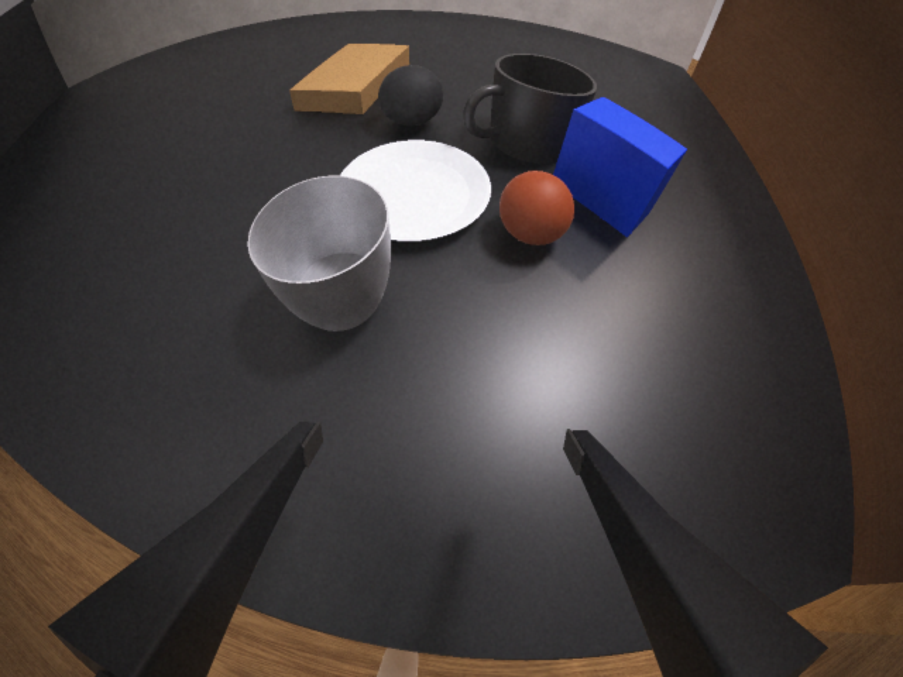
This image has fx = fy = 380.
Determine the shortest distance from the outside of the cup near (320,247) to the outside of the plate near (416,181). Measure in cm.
1.4
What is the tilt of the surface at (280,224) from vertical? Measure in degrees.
3
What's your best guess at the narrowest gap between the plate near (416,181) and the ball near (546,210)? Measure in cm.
1.3
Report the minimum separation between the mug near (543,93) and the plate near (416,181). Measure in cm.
1.9
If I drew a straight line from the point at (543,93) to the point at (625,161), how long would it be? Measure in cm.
8.9
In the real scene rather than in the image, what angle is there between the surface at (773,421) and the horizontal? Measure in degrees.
0
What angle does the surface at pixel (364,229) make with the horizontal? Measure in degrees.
81
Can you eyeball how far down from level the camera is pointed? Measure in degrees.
64
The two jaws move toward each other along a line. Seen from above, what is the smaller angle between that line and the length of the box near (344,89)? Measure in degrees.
77
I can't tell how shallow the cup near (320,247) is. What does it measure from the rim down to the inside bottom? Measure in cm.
6.6
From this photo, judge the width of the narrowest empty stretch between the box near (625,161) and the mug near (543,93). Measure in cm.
0.8
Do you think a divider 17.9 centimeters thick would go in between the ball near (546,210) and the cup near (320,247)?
no
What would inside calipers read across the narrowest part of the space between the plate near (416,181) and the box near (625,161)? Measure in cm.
6.3
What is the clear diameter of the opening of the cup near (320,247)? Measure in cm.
7.9
